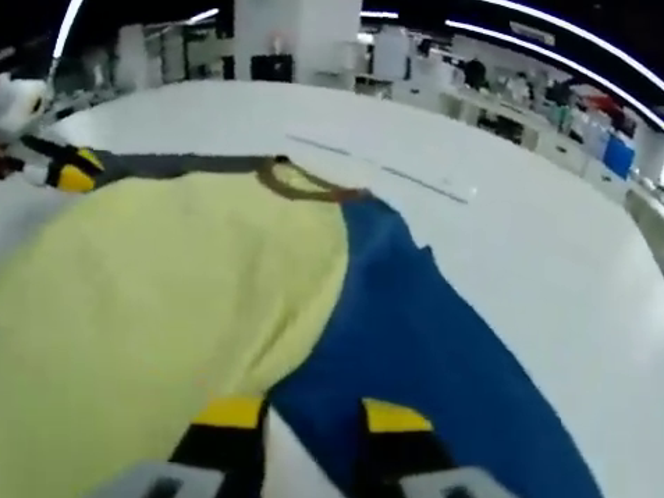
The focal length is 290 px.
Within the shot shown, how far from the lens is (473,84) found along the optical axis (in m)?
4.20

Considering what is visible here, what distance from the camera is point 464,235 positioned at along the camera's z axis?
26.7 cm

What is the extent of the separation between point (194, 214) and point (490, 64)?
5.96 m

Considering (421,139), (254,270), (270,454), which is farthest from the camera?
(421,139)

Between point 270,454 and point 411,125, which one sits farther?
point 411,125

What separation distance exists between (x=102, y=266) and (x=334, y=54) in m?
2.97

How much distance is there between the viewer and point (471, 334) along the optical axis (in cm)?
17.0

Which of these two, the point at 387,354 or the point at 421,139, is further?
the point at 421,139

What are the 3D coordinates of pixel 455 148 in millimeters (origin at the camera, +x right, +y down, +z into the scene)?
(243, -197, 511)

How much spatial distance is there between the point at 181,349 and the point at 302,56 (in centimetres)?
300.9

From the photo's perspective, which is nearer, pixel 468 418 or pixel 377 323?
pixel 468 418

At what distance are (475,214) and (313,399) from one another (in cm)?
27.0

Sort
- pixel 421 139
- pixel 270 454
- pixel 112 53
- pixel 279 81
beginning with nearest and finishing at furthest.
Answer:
1. pixel 270 454
2. pixel 421 139
3. pixel 279 81
4. pixel 112 53

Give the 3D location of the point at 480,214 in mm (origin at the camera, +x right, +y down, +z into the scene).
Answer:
(172, -40, 305)

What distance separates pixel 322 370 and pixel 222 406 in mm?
61

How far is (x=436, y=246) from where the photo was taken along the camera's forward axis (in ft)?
0.81

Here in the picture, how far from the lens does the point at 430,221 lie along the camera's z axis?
279mm

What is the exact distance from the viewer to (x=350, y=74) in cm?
234.8

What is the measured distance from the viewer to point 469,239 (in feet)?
0.86

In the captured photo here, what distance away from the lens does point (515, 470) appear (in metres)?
0.10

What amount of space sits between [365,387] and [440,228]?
18.5 centimetres

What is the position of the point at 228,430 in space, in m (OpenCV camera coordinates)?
(-0.032, 0.058, 0.077)

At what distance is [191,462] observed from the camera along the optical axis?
2.26 inches
